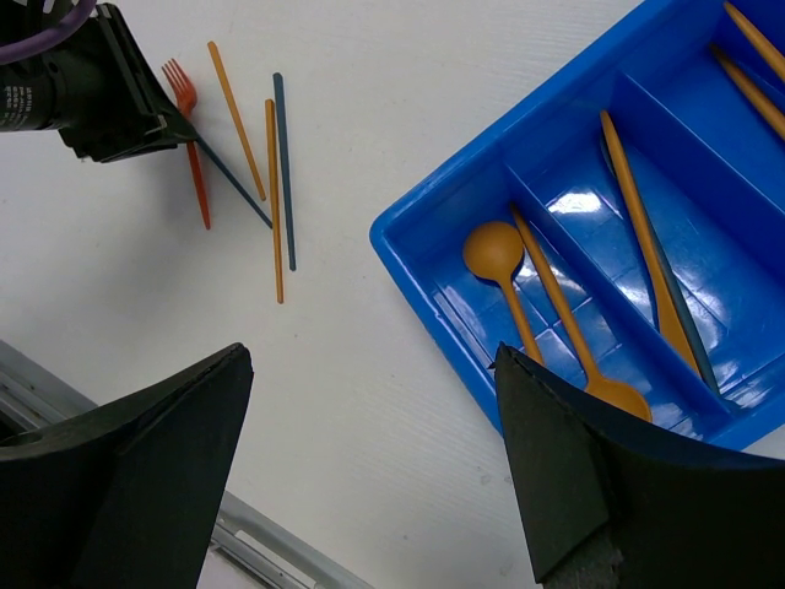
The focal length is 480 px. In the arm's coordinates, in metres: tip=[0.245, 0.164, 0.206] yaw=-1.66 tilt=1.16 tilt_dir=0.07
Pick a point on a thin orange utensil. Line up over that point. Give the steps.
Thin orange utensil: at (187, 95)
Where the gripper would land: (454, 382)
Error right in the image ≈ -0.271 m
Error up in the image ≈ 0.286 m
Image right, in the arm's axes = (cos(yaw), sin(yaw)) = (cos(-1.66), sin(-1.66)) = (-0.089, -0.996)
Image up, in the arm's axes = (-sin(yaw), cos(yaw)) = (0.996, -0.089)
Move = error right * image right + error up * image up = -0.271 * (-0.089, -0.996) + 0.286 * (0.996, -0.089) = (0.309, 0.244) m
New position = tip + move = (0.245, 0.164) + (0.309, 0.244) = (0.554, 0.408) m
Length of the move = sqrt(0.309^2 + 0.244^2) = 0.394 m
Lined up already (within 0.02 m)? 0.394 >= 0.02, so no
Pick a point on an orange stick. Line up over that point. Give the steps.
Orange stick: at (268, 104)
Where the gripper would land: (454, 382)
Error right in the image ≈ -0.177 m
Error up in the image ≈ 0.255 m
Image right, in the arm's axes = (cos(yaw), sin(yaw)) = (cos(-1.66), sin(-1.66)) = (-0.089, -0.996)
Image up, in the arm's axes = (-sin(yaw), cos(yaw)) = (0.996, -0.089)
Move = error right * image right + error up * image up = -0.177 * (-0.089, -0.996) + 0.255 * (0.996, -0.089) = (0.270, 0.154) m
New position = tip + move = (0.245, 0.164) + (0.270, 0.154) = (0.515, 0.318) m
Length of the move = sqrt(0.270^2 + 0.154^2) = 0.311 m
Lined up already (within 0.02 m)? 0.311 >= 0.02, so no
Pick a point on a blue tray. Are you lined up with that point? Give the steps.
Blue tray: at (707, 158)
Where the gripper would land: (454, 382)
Error right in the image ≈ 0.137 m
Error up in the image ≈ 0.118 m
Image right, in the arm's axes = (cos(yaw), sin(yaw)) = (cos(-1.66), sin(-1.66)) = (-0.089, -0.996)
Image up, in the arm's axes = (-sin(yaw), cos(yaw)) = (0.996, -0.089)
Move = error right * image right + error up * image up = 0.137 * (-0.089, -0.996) + 0.118 * (0.996, -0.089) = (0.105, -0.147) m
New position = tip + move = (0.245, 0.164) + (0.105, -0.147) = (0.350, 0.017) m
Length of the move = sqrt(0.105^2 + (-0.147)^2) = 0.181 m
Lined up (within 0.02 m)? 0.181 >= 0.02, so no
